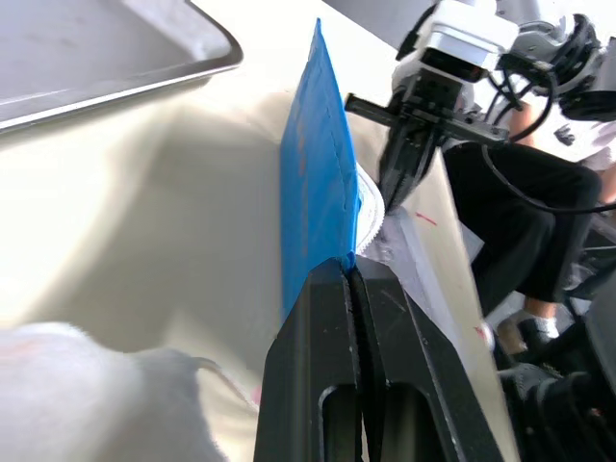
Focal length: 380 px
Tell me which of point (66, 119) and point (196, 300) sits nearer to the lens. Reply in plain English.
Should be point (196, 300).
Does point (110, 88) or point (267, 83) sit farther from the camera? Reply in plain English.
Probably point (267, 83).
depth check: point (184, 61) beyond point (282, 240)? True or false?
true
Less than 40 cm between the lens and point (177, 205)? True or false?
true
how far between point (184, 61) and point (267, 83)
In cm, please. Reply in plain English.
About 7.0 cm, straight-line.
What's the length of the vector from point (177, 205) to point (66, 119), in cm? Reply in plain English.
Just about 6.8 cm.
